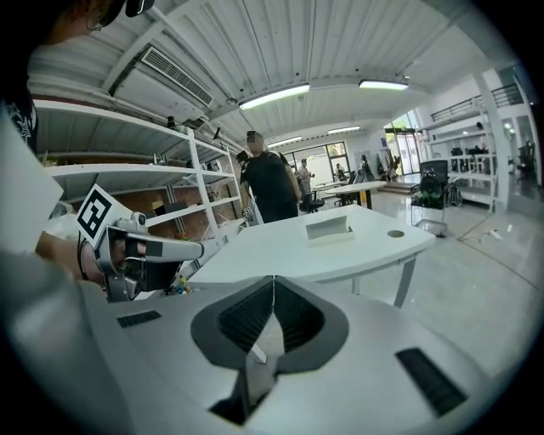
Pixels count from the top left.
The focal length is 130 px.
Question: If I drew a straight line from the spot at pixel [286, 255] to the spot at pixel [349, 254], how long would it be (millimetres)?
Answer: 196

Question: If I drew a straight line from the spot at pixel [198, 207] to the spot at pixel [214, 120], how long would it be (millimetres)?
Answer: 2080

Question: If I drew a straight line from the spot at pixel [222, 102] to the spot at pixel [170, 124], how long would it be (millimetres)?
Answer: 1479

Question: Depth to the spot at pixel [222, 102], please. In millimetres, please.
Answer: 1905

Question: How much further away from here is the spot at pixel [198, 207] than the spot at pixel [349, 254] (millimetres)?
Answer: 945

